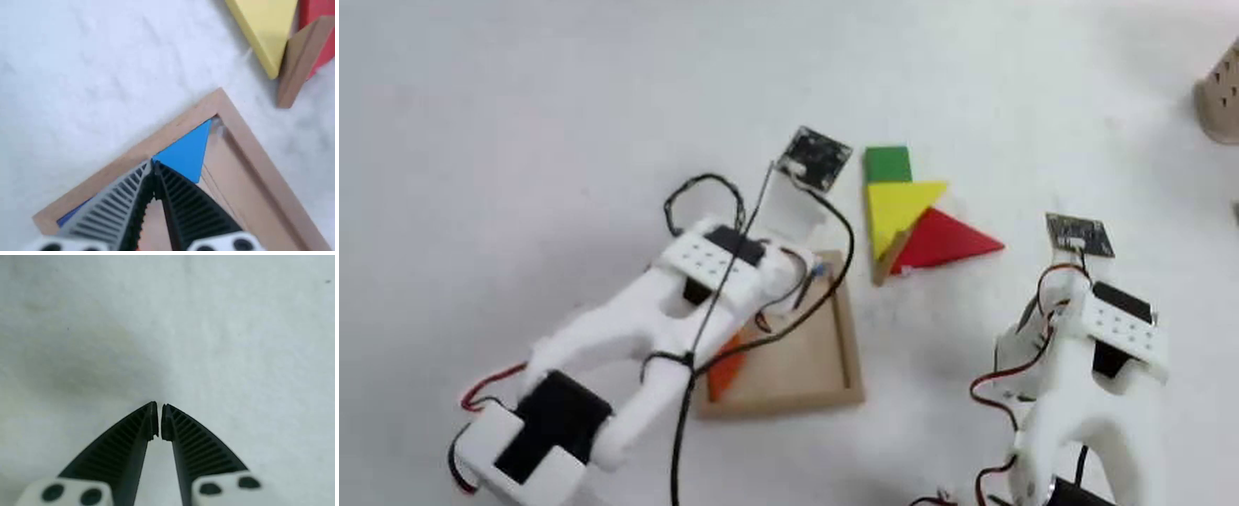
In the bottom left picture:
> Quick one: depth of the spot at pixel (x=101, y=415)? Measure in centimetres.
14.1 cm
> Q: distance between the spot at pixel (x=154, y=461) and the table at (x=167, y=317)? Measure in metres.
0.100 m
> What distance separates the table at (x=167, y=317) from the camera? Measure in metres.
0.112 m
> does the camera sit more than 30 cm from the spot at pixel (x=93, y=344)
nope
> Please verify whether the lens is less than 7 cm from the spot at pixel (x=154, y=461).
nope
